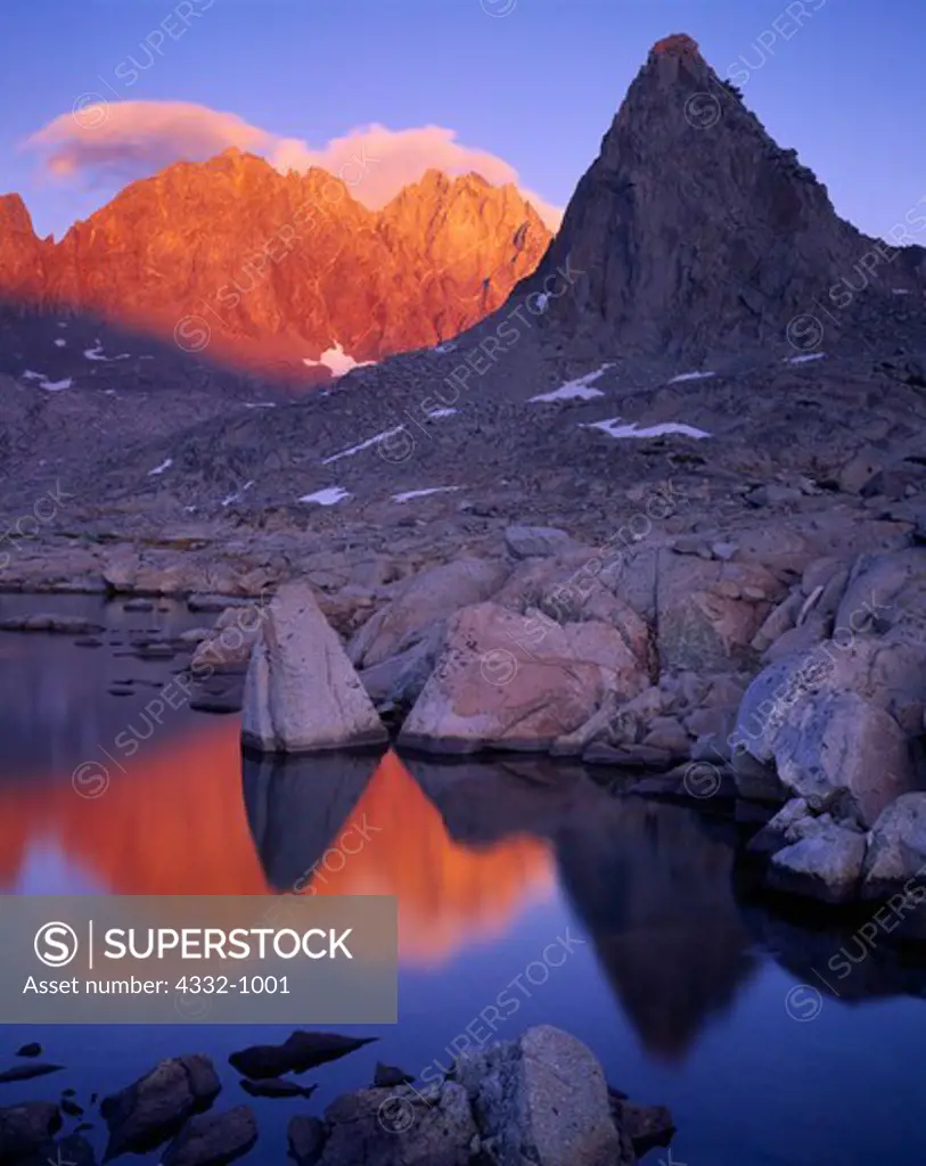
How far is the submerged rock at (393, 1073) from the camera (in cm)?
739.8
